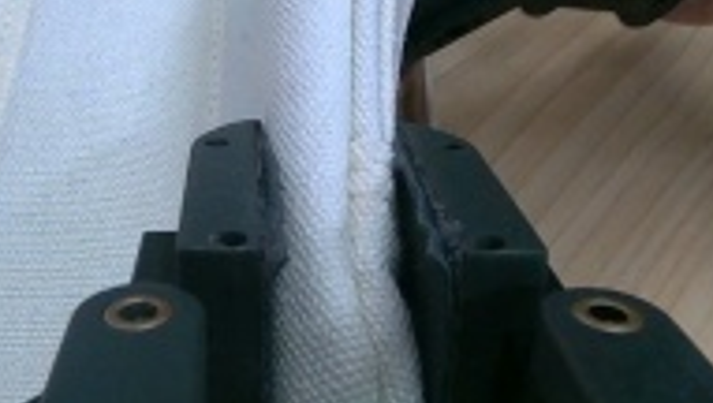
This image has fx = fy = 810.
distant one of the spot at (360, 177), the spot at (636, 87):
the spot at (636, 87)
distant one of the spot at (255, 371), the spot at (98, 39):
the spot at (98, 39)
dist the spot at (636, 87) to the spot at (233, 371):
230 millimetres
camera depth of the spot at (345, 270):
97 millimetres
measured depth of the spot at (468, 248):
83 millimetres
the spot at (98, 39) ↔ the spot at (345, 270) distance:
124 millimetres
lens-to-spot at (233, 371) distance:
84 millimetres
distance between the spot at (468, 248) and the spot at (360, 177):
26 millimetres
